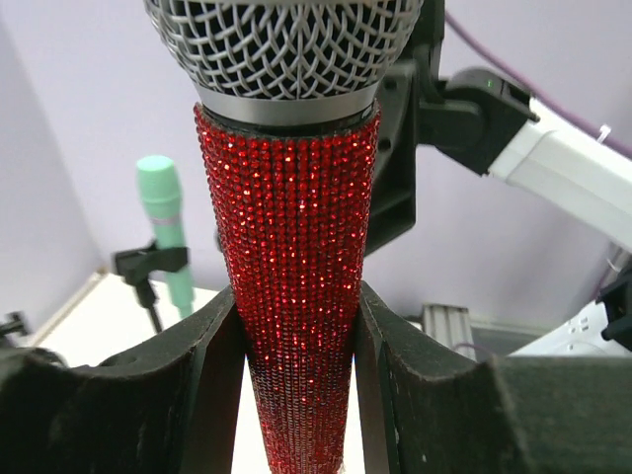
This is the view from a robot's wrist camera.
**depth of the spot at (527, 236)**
The camera is 67.9 centimetres from the spot at (527, 236).

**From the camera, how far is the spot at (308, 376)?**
The depth is 11.4 centimetres.

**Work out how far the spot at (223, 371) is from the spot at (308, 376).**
Close to 2.5 centimetres.

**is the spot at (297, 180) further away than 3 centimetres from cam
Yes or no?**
yes

